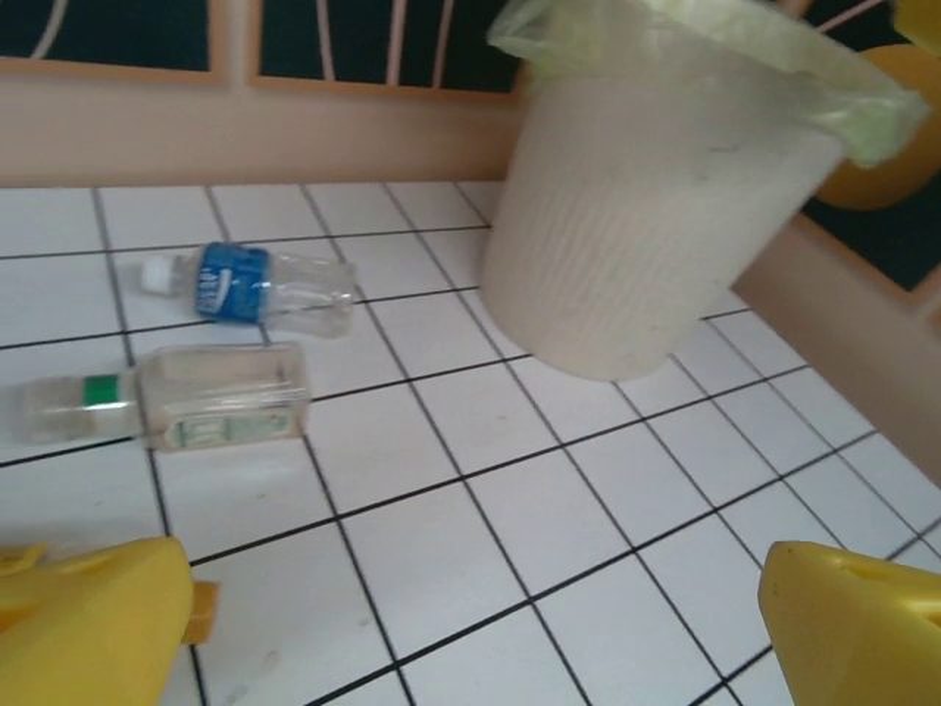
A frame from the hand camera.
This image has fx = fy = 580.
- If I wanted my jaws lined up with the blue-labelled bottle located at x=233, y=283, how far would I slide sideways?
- Best guess: 18.0 cm left.
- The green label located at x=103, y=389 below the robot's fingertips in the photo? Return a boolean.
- False.
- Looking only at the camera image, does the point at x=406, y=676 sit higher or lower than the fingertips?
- The point at x=406, y=676 is lower in the camera image.
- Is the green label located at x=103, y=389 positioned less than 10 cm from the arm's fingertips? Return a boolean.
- False
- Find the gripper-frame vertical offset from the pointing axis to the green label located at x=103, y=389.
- You'd move 10.1 cm down.
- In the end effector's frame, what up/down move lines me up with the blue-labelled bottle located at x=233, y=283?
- It's 7.3 cm down.
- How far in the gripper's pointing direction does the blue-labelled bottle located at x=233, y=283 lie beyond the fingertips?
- Approx. 34.6 cm.
